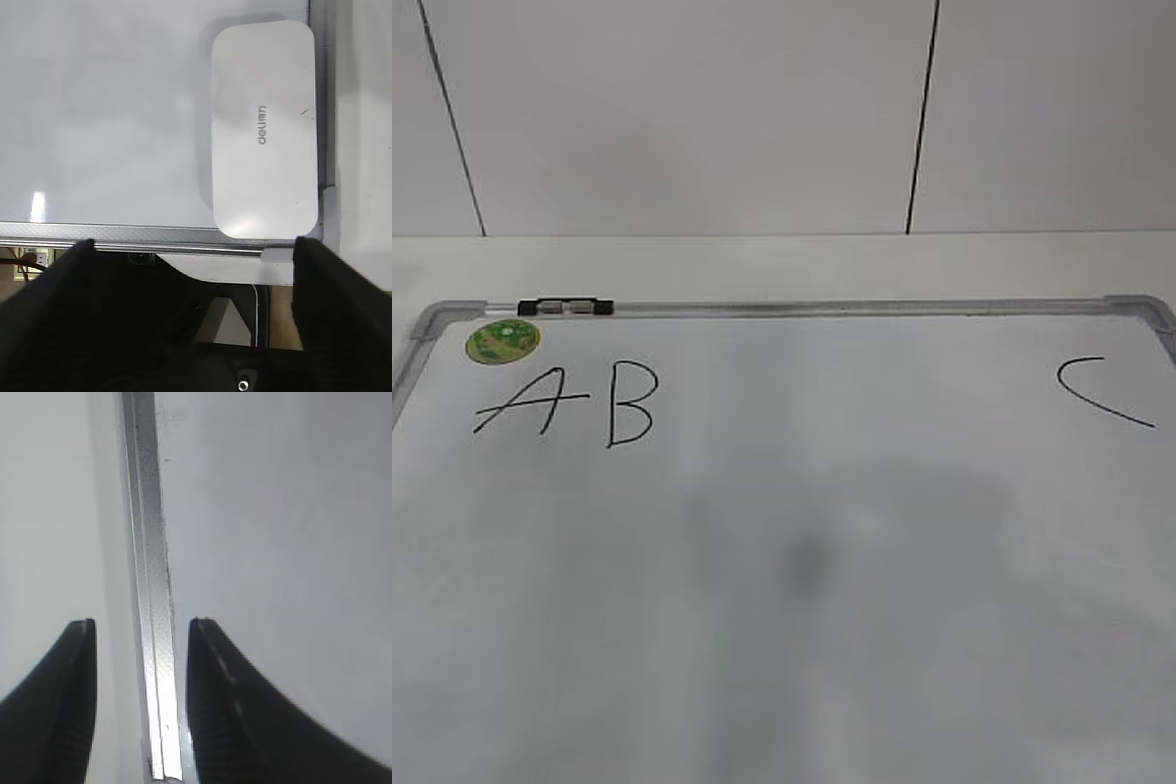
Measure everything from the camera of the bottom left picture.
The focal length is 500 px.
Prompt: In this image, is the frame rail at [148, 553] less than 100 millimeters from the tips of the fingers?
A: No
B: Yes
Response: A: No

